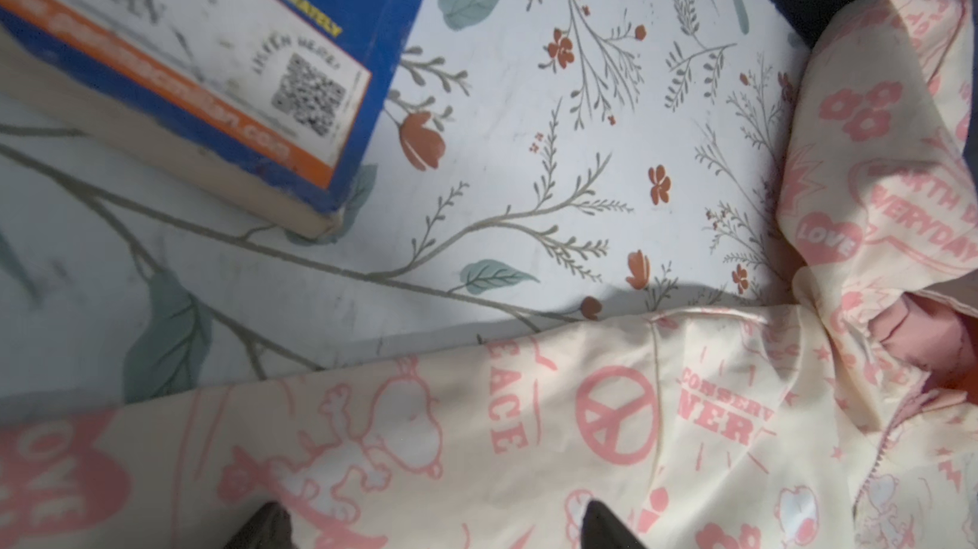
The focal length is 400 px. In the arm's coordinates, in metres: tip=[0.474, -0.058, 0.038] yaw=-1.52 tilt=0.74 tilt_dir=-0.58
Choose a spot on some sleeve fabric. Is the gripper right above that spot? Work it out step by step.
Sleeve fabric: at (478, 433)
Going straight down, the gripper lands at: (405, 499)
Gap right in the picture ~ 0.025 m
Gap up in the picture ~ 0.014 m
Picture right, in the arm's axes = (cos(yaw), sin(yaw)) = (cos(-1.52), sin(-1.52)) = (0.051, -0.999)
Picture up, in the arm's axes = (-sin(yaw), cos(yaw)) = (0.999, 0.051)
Move = gap right * picture right + gap up * picture up = 0.025 * (0.051, -0.999) + 0.014 * (0.999, 0.051) = (0.015, -0.024) m
Goal = tip + move = (0.474, -0.058) + (0.015, -0.024) = (0.489, -0.082) m
Length of the move = sqrt(0.015**2 + (-0.024)**2) = 0.028 m
Lined up (within 0.02 m)? 0.028 >= 0.02, so no
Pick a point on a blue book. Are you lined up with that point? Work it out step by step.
Blue book: at (166, 62)
Going straight down, the gripper lands at: (405, 499)
Gap right in the picture ~ -0.056 m
Gap up in the picture ~ 0.085 m
Picture right, in the arm's axes = (cos(yaw), sin(yaw)) = (cos(-1.52), sin(-1.52)) = (0.051, -0.999)
Picture up, in the arm's axes = (-sin(yaw), cos(yaw)) = (0.999, 0.051)
Move = gap right * picture right + gap up * picture up = -0.056 * (0.051, -0.999) + 0.085 * (0.999, 0.051) = (0.082, 0.060) m
Goal = tip + move = (0.474, -0.058) + (0.082, 0.060) = (0.556, 0.002) m
Length of the move = sqrt(0.082**2 + 0.060**2) = 0.102 m
Lined up (within 0.02 m)? 0.102 >= 0.02, so no
